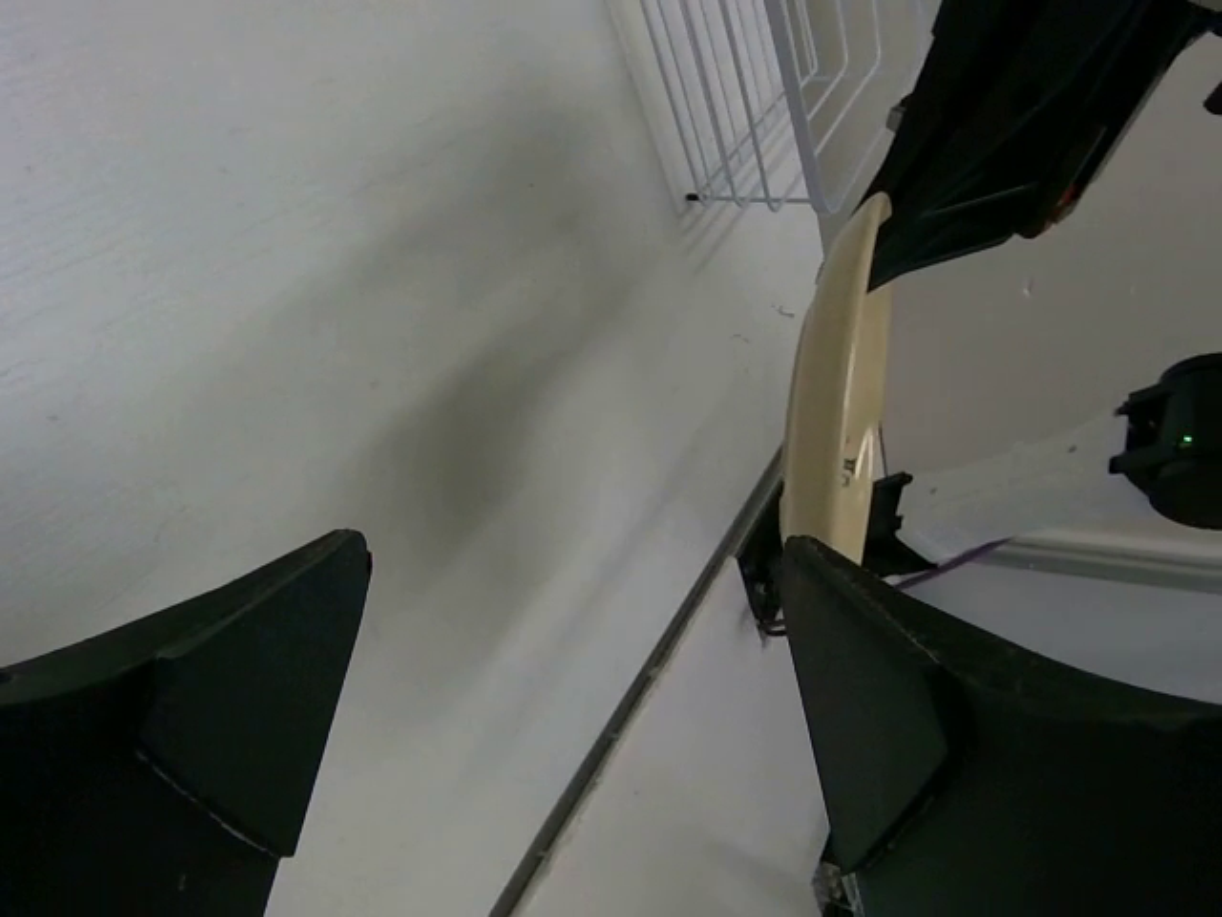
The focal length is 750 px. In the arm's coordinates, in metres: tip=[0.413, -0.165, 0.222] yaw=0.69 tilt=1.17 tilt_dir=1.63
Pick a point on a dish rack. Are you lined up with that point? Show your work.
Dish rack: pixel (791, 106)
Where the gripper would land if lowered vertically: (124, 494)
Error right in the image ≈ 0.341 m
Error up in the image ≈ 0.226 m
Image right, in the arm's axes = (cos(yaw), sin(yaw)) = (cos(0.69), sin(0.69)) = (0.771, 0.637)
Image up, in the arm's axes = (-sin(yaw), cos(yaw)) = (-0.637, 0.771)
Move = error right × image right + error up × image up = 0.341 × (0.771, 0.637) + 0.226 × (-0.637, 0.771) = (0.119, 0.391) m
Goal = tip + move = (0.413, -0.165) + (0.119, 0.391) = (0.532, 0.226) m
Distance to move = √(0.119² + 0.391²) = 0.409 m
Lined up (within 0.02 m)? 0.409 ≥ 0.02, so no
